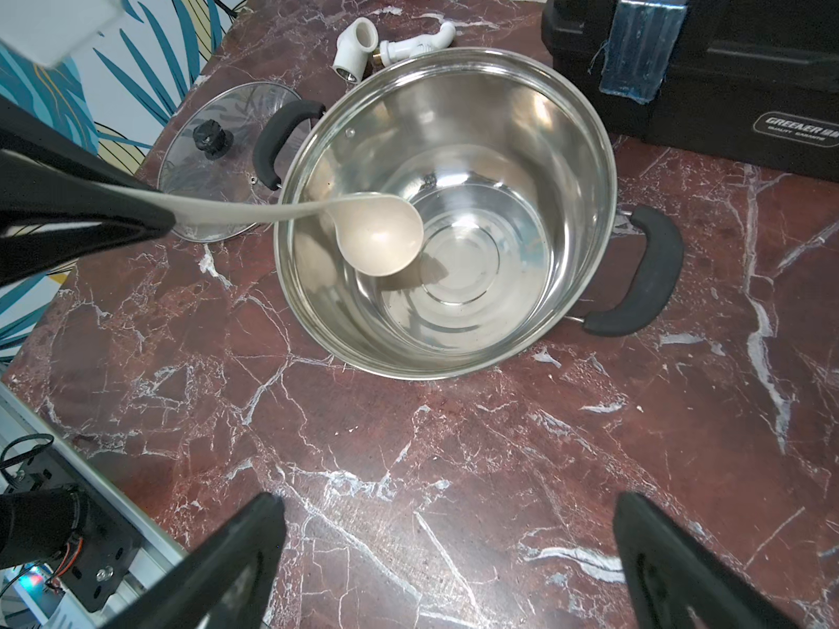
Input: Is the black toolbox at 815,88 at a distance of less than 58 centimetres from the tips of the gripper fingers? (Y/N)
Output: Y
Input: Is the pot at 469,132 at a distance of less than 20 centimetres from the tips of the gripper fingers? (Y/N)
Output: N
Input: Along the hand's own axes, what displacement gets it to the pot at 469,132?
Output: right: 2.1 centimetres; up: 7.8 centimetres; forward: 30.6 centimetres
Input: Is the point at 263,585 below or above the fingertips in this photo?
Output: below
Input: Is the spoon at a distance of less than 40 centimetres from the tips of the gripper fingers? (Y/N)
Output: Y
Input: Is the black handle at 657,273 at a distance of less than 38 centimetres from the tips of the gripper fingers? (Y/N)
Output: Y
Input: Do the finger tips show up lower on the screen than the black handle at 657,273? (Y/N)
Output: Y
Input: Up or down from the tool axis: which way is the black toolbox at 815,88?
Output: up
